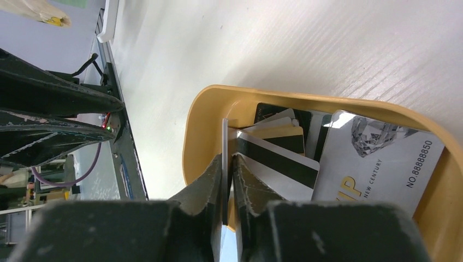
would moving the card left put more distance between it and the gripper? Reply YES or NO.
NO.
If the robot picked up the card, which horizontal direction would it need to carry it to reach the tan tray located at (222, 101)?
Left.
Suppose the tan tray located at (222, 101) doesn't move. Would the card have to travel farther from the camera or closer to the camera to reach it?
Farther.
